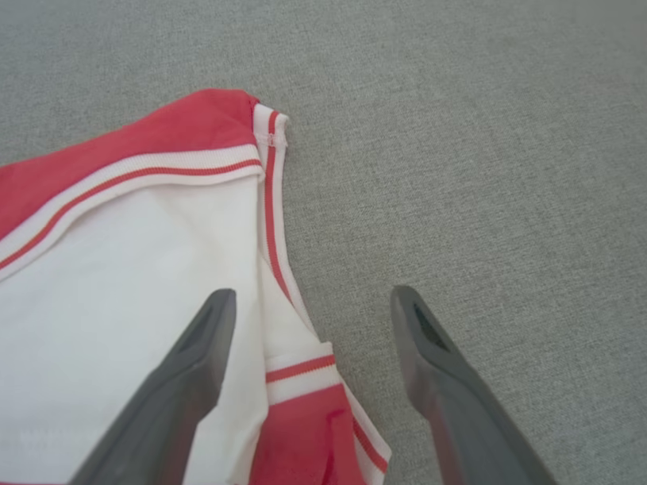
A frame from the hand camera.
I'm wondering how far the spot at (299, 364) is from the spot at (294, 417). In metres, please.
0.018 m.
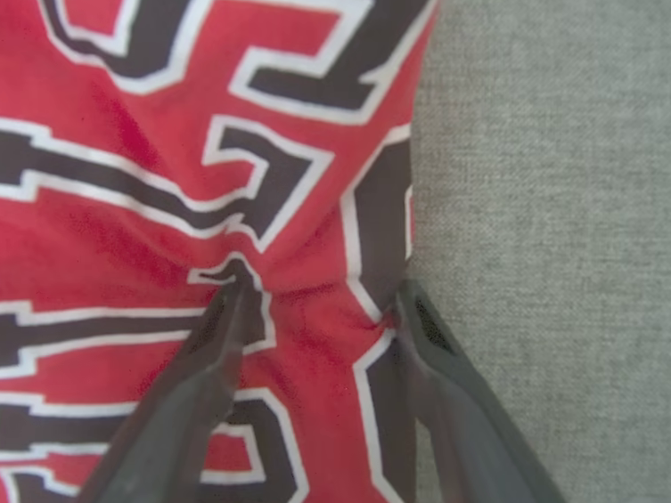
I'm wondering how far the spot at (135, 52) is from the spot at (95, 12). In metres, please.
0.009 m.
